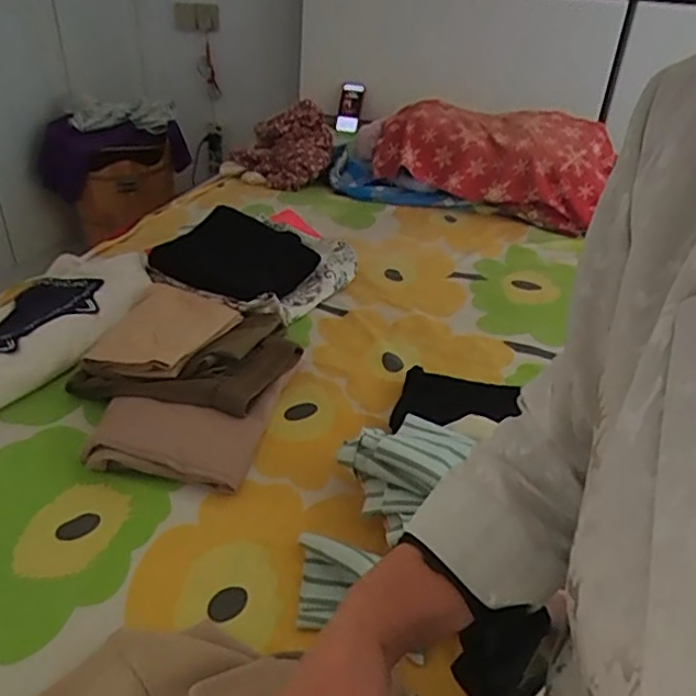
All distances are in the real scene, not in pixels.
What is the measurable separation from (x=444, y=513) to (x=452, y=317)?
780 mm

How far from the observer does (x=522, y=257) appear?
1.35 meters

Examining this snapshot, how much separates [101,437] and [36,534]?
125mm

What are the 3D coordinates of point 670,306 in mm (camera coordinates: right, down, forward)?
(118, -15, 227)

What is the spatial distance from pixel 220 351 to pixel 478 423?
37.0 centimetres

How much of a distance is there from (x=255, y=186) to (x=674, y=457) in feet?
5.10

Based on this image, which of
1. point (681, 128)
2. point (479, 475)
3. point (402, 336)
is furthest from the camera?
point (402, 336)

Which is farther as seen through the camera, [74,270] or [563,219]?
[563,219]

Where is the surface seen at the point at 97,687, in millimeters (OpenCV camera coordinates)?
(-210, 284, 520)

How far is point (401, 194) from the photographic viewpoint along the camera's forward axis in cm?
157.0

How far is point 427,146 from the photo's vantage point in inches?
60.67

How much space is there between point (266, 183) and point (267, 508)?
1.13 metres

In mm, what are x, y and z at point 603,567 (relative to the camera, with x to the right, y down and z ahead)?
(107, 92, 261)

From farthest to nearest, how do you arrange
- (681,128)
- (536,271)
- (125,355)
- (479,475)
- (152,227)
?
(152,227), (536,271), (125,355), (479,475), (681,128)

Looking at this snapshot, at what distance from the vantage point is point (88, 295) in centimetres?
105.5

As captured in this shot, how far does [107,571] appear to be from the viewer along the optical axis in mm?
657

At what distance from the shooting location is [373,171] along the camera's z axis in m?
1.63

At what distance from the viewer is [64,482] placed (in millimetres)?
749

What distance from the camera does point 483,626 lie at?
0.37 m

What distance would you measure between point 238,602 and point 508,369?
57.4 centimetres

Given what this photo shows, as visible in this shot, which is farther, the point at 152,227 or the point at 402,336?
the point at 152,227

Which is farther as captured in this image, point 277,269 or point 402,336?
point 277,269

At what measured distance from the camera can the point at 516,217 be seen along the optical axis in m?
1.53
